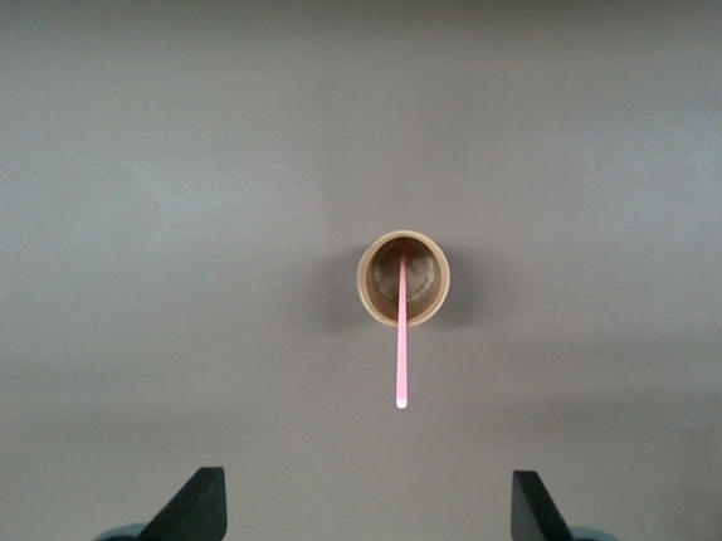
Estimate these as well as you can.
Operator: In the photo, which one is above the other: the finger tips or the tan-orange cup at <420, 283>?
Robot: In the photo, the tan-orange cup at <420, 283> is above the finger tips.
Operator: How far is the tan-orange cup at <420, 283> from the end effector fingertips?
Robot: 37.6 cm from the fingertips.
